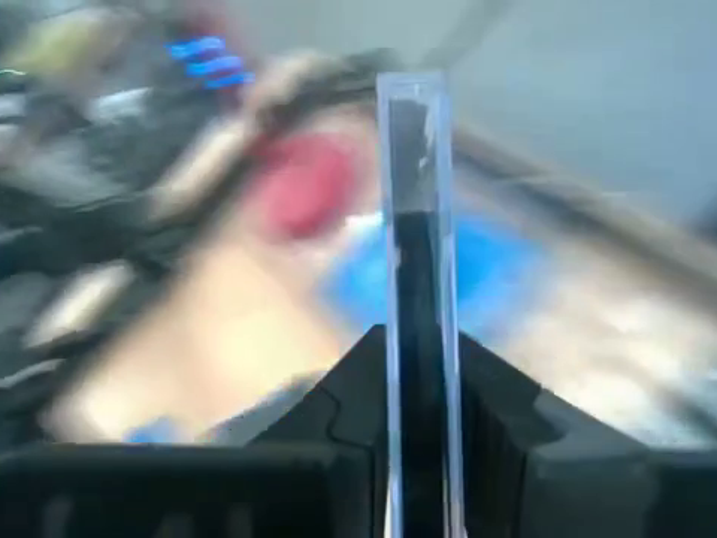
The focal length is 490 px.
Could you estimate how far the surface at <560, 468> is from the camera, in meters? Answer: 0.051m
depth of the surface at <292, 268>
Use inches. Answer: 22.2in
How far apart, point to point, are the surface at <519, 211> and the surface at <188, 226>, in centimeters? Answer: 47.5cm
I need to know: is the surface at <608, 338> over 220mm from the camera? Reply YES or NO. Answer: YES
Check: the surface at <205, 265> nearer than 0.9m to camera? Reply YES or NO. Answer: YES
